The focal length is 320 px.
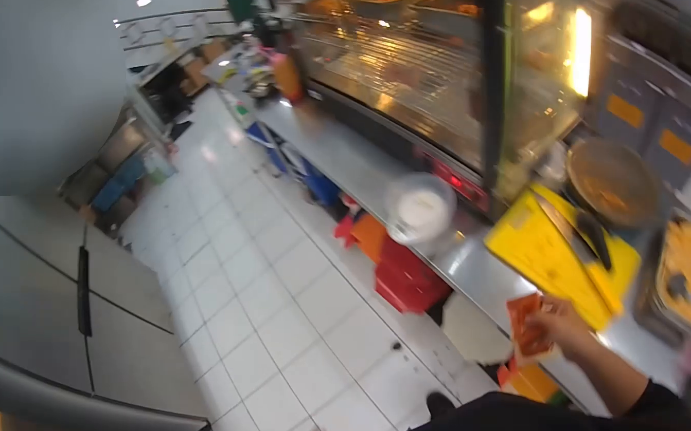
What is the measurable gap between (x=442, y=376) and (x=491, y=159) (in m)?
1.077

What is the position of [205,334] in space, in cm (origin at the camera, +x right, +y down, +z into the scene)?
(-89.4, 72.4, 174.2)

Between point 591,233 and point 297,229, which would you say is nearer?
point 591,233

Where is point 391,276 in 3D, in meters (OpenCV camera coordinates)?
(0.183, 0.244, 1.245)

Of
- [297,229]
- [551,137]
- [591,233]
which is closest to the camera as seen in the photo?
[591,233]

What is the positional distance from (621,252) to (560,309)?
365 millimetres

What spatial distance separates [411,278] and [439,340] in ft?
1.522

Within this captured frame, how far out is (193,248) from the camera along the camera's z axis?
7.215ft

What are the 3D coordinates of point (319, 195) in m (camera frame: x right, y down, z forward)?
(-0.147, -0.119, 1.814)

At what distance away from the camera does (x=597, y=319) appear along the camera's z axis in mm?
477

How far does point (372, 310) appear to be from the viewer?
5.050 feet

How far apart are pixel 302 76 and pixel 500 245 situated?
100.9 centimetres

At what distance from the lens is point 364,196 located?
88.2 cm

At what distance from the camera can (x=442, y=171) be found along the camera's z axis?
749mm

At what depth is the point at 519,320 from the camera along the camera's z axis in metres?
0.416

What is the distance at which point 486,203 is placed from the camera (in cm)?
66.9

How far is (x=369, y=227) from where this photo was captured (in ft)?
4.628

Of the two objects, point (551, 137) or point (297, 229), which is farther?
point (297, 229)

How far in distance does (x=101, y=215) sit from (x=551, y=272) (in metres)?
3.508

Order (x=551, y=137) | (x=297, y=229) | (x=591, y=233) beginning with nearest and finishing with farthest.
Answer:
(x=591, y=233) < (x=551, y=137) < (x=297, y=229)

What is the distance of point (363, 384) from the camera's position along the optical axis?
1.349 m

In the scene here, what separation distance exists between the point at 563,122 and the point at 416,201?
0.456 m
